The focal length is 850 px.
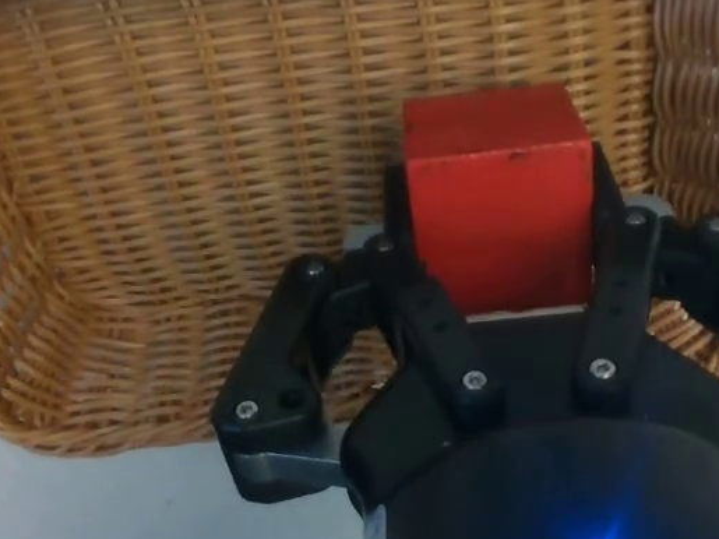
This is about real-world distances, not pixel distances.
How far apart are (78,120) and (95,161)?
0.016 m

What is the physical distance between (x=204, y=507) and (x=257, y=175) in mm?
199

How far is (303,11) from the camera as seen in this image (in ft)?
0.953

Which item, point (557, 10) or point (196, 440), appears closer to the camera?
point (557, 10)

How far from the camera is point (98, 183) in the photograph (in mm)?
321

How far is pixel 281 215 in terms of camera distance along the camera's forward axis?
32.8cm

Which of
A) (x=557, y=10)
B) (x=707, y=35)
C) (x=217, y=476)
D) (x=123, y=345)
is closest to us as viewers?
(x=707, y=35)

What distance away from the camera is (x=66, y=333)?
349 mm

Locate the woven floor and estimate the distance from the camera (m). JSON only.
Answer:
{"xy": [182, 165], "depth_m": 0.317}

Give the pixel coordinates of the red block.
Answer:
(496, 193)

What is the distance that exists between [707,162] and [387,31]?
0.383ft

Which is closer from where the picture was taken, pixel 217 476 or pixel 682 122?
pixel 682 122

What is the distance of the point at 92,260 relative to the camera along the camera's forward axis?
0.341 meters

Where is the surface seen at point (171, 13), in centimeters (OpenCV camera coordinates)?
(-6.3, -8.5, 29.2)

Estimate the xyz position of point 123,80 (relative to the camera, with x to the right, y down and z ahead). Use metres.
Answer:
(-0.082, -0.065, 0.301)

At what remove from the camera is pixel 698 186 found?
297 millimetres

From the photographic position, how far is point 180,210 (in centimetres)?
32.7

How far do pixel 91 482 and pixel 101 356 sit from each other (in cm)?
10.5

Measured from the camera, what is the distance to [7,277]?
0.327 m
